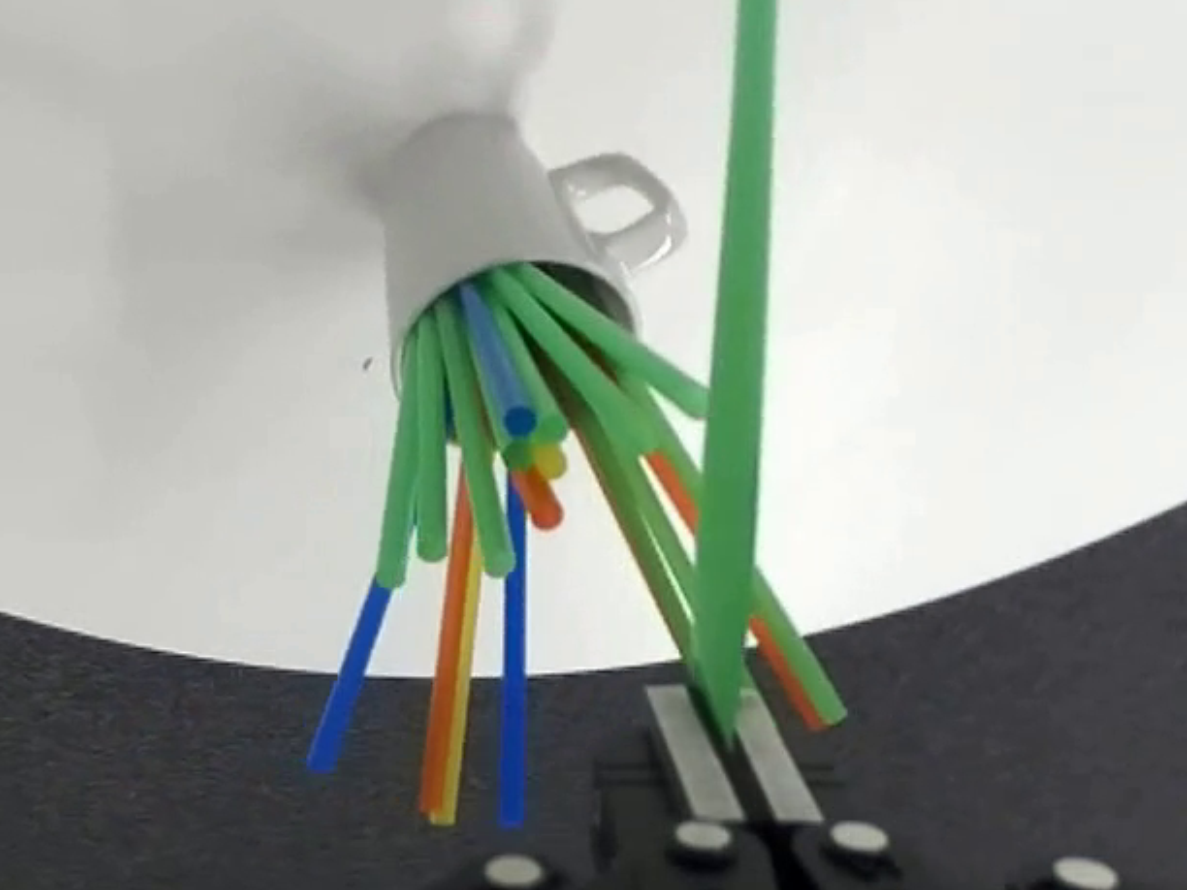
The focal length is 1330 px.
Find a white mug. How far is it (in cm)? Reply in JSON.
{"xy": [483, 208], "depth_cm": 44.8}
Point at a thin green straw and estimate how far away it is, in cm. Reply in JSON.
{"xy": [423, 359], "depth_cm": 43.6}
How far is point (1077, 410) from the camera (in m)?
0.707
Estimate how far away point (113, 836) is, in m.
2.252
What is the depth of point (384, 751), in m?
2.201
